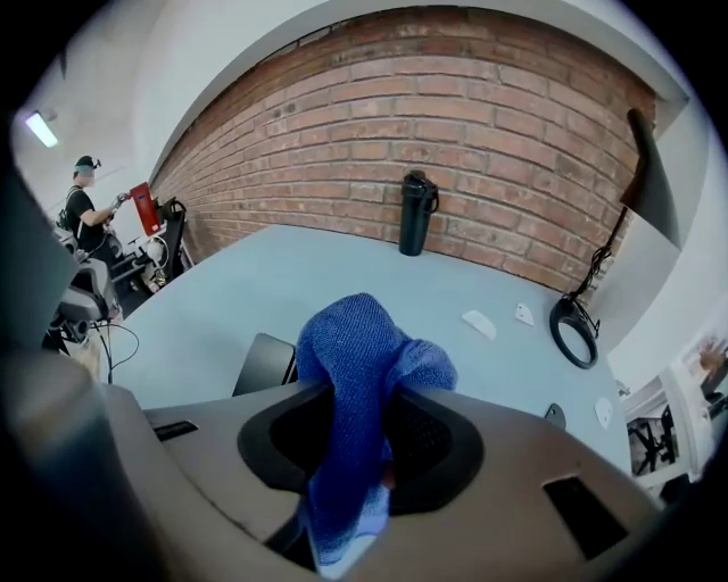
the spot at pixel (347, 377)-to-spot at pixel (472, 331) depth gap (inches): 7
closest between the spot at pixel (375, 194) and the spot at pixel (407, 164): spot at pixel (407, 164)
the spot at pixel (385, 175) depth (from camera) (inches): 17
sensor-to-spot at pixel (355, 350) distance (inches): 4
